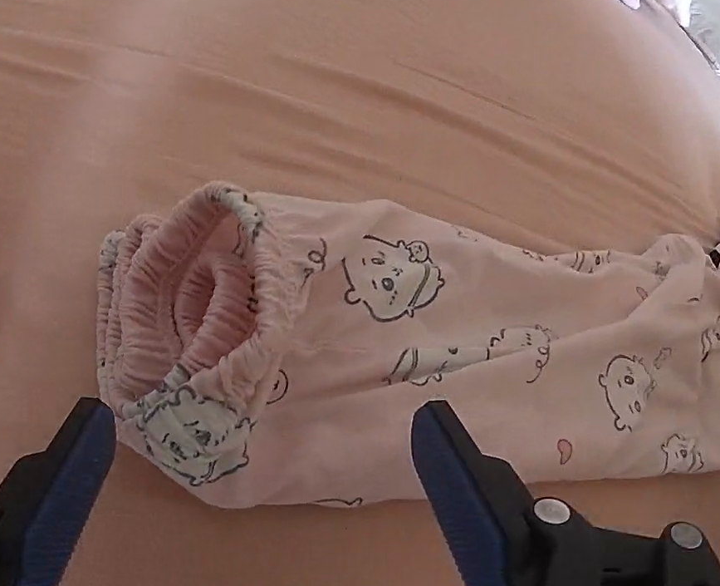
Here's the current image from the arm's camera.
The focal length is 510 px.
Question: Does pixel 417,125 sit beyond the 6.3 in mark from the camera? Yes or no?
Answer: yes

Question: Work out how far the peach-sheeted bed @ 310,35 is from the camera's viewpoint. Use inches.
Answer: 11.2 in

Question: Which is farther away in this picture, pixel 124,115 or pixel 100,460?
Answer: pixel 124,115

